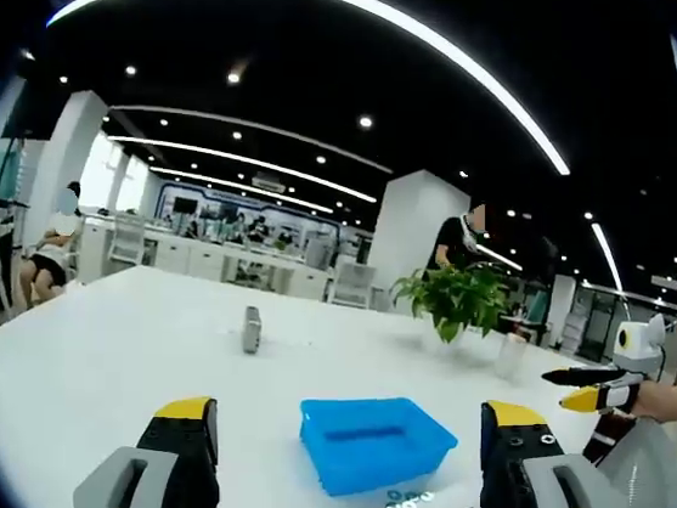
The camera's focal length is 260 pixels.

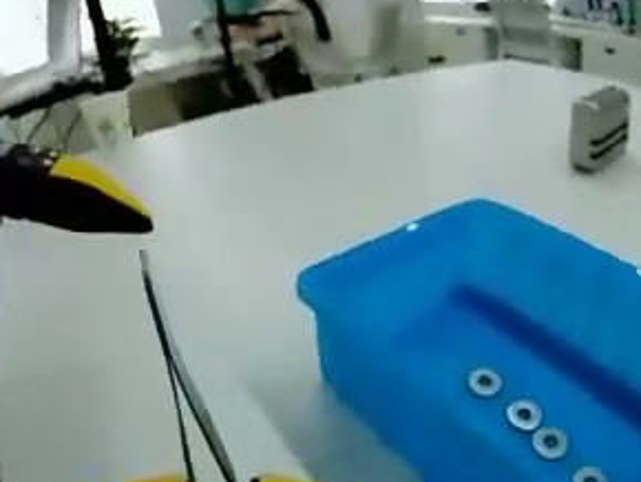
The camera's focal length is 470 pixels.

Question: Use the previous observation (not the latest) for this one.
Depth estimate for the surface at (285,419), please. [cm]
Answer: 28.8 centimeters

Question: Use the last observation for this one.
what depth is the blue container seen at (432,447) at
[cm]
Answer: 14.0 centimeters

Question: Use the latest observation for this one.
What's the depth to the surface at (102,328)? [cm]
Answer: 24.6 centimeters

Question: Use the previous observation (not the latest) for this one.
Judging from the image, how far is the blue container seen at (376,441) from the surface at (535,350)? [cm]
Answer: 145.8 centimeters

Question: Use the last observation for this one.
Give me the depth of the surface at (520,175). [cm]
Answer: 40.4 centimeters

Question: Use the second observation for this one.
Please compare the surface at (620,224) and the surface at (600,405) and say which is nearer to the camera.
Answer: the surface at (600,405)

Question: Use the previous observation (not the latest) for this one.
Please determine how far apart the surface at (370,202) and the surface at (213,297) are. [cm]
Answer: 463.7 centimeters

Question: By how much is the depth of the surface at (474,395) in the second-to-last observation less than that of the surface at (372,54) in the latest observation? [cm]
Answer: 188.1 centimeters

